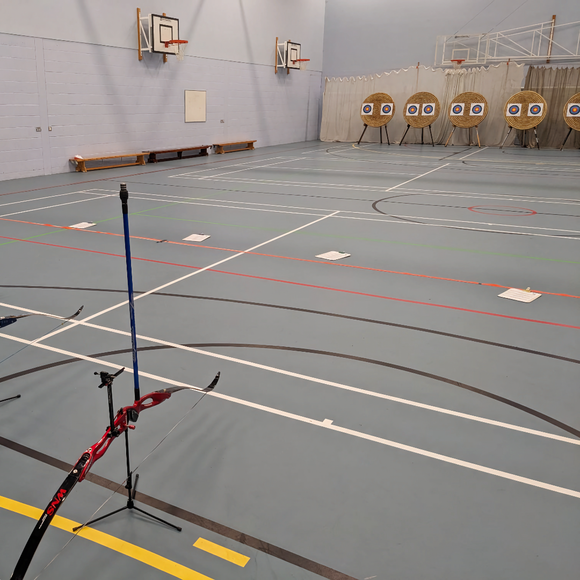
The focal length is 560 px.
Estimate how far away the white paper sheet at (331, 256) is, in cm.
563.7
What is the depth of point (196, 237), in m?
6.29
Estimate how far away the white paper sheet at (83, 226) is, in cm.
673.8
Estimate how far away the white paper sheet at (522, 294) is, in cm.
456.6
